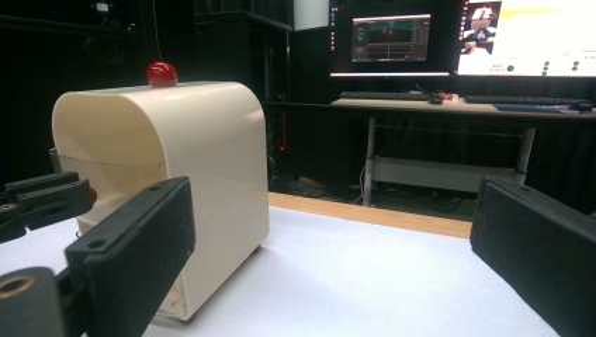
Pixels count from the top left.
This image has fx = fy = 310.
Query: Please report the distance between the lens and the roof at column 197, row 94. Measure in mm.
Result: 273 mm
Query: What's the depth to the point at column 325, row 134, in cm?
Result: 208.6 cm
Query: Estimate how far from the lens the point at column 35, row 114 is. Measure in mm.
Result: 1008 mm
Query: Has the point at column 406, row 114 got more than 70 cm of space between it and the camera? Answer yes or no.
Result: yes
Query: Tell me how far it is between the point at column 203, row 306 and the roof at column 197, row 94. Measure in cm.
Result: 20.9 cm
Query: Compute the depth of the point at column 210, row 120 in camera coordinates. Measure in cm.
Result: 26.8 cm
